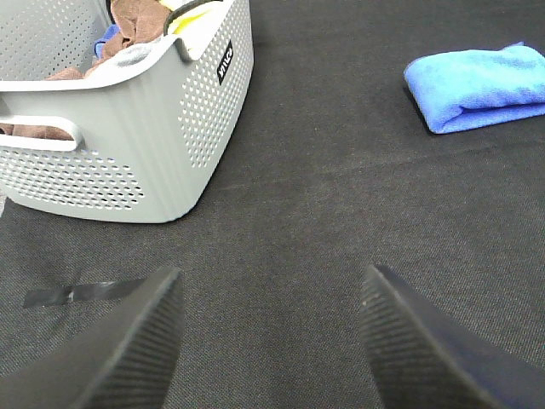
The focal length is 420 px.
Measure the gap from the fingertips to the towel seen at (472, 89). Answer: 17.7 in.
